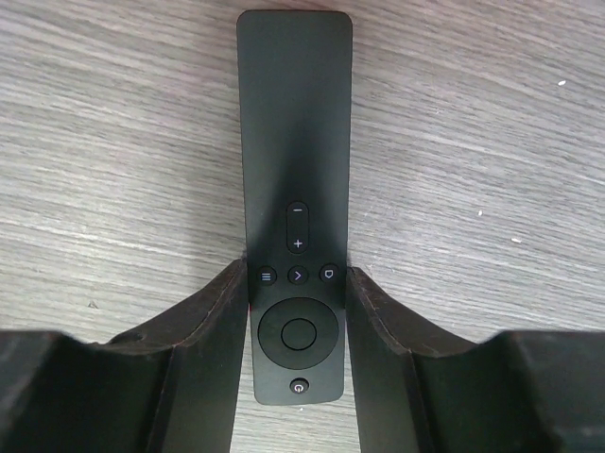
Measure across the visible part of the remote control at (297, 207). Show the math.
Physical size ≈ 3.6 cm
Edges: (245, 207), (347, 207)
Apparent size = 347 - 245 = 102 px
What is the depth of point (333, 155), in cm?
12.7
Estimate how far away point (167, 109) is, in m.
0.132
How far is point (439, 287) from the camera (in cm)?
16.0
